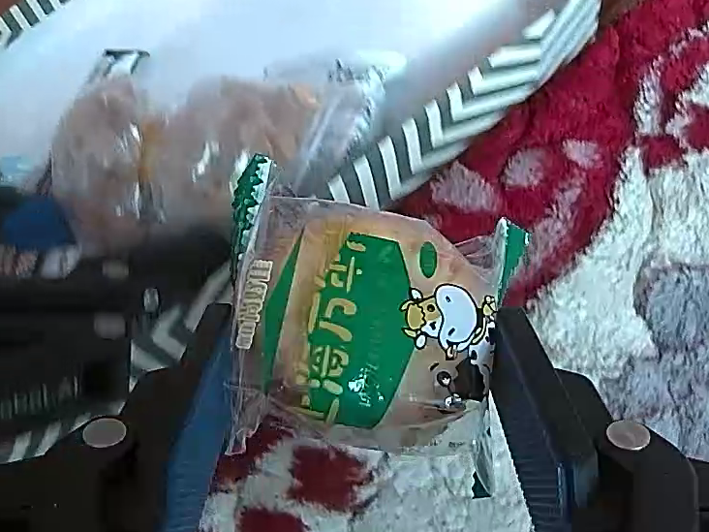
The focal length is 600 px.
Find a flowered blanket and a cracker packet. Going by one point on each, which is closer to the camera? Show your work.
Flowered blanket: at (690, 191), depth ≈ 21.3 cm
Cracker packet: at (361, 318), depth ≈ 11.0 cm
Comparison: 11.0 < 21.3
Answer: cracker packet
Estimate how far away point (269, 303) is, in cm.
11.1
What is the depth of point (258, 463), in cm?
19.1
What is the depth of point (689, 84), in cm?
23.9
